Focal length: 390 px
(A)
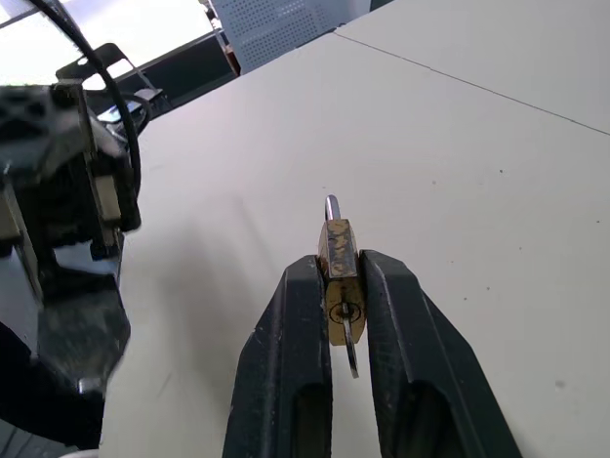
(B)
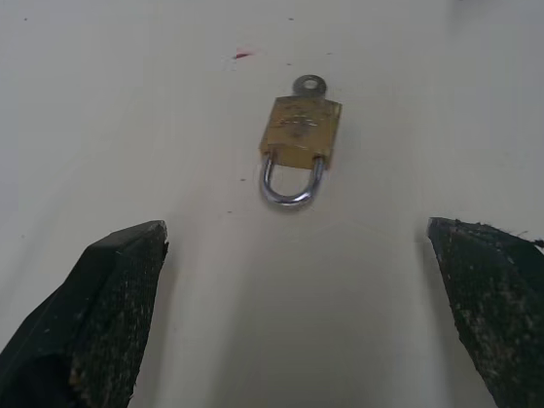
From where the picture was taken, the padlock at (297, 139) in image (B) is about 4.8 inches away.
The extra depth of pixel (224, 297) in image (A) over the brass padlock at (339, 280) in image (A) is 7.4 inches.
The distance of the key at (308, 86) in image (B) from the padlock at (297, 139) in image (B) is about 1.4 inches.
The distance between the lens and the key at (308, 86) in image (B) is 5.8 inches.
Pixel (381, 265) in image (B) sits 4.3 inches from the camera.
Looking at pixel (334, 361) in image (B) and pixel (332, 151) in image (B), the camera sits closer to pixel (334, 361) in image (B).
